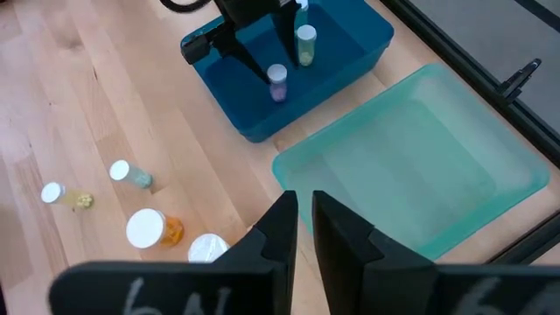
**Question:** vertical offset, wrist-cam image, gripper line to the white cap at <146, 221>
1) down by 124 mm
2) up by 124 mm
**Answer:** 1)

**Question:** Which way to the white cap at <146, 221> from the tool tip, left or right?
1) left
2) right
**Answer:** 1)

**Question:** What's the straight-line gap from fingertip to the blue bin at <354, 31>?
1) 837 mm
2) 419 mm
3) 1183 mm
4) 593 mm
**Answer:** 2)

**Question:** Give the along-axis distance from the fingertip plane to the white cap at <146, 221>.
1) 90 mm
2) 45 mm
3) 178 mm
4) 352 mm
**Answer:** 3)

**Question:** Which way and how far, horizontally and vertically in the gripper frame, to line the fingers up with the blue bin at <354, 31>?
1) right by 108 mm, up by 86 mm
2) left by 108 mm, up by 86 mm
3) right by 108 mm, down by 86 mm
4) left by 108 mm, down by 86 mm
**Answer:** 1)

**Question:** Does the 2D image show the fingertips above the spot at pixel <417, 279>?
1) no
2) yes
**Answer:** 2)

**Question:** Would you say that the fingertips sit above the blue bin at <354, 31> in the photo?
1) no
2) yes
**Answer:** 1)

